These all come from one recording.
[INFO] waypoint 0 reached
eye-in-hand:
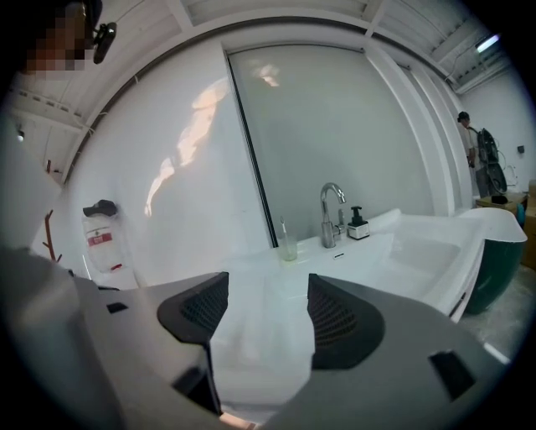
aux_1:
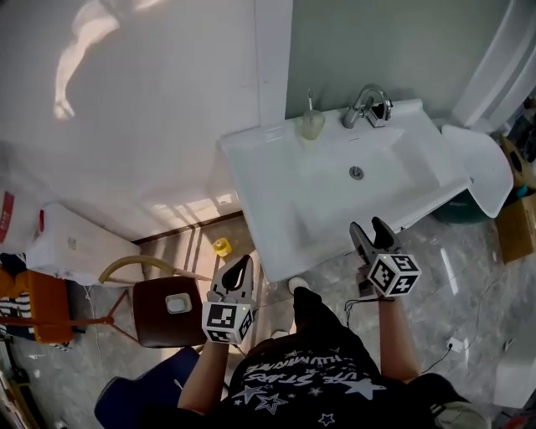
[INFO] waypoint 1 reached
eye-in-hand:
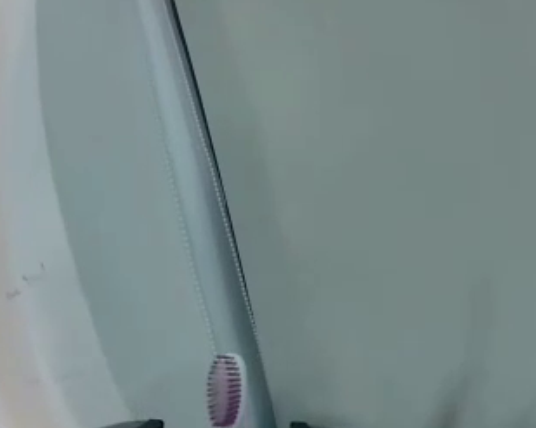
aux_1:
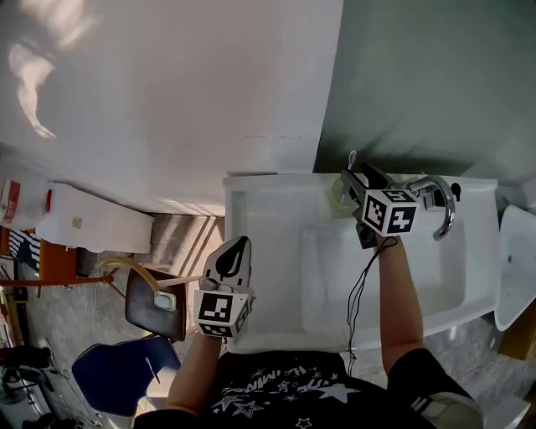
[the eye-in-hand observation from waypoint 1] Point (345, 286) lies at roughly 9.4 in from the camera.
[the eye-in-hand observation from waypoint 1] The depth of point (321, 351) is 9.5 in.
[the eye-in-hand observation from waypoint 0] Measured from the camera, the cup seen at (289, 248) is 19.0 in away.
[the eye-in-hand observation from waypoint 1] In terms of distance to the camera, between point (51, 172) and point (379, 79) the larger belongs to point (379, 79).
